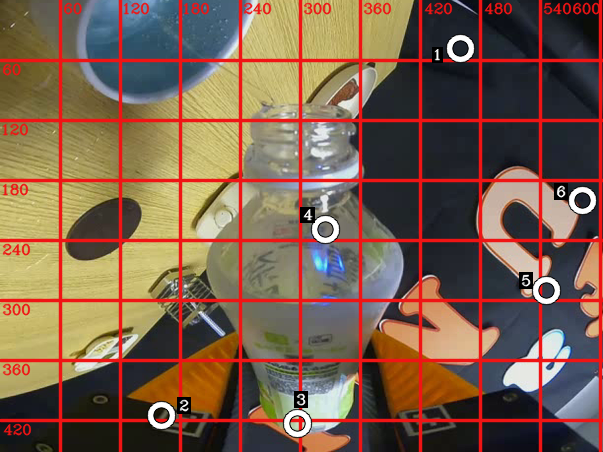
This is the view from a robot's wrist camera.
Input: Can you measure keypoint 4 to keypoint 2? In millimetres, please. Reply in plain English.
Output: The estimated distance from keypoint 2 to keypoint 4 is 79 millimetres.
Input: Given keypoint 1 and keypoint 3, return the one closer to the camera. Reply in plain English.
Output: Of keypoint 1 and keypoint 3, the one in front from the camera's view is keypoint 3.
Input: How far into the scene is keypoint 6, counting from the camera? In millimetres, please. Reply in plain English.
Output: Measured from the camera, keypoint 6 is 676 millimetres away.
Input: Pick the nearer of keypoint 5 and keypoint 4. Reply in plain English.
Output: Of keypoint 5 and keypoint 4, the shallower in depth is keypoint 4.
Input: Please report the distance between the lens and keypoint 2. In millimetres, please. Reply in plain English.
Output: From the viewpoint of this photo, keypoint 2 is 71 millimetres away.
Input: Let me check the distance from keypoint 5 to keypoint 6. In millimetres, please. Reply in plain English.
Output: As the crow flies, keypoint 5 to keypoint 6 is 326 millimetres.
